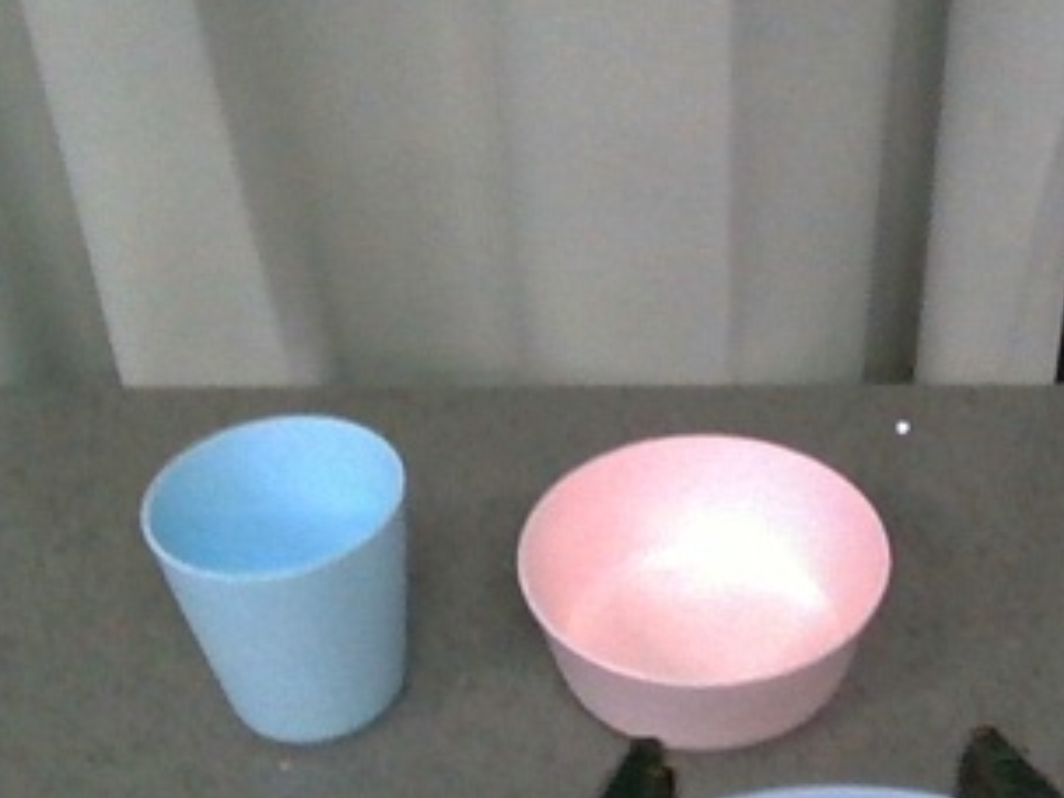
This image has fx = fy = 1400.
Is the cup wider than 4.4 cm in width?

yes

Toward which side of the image, left or right, must the cup move to be horizontally centred?

right

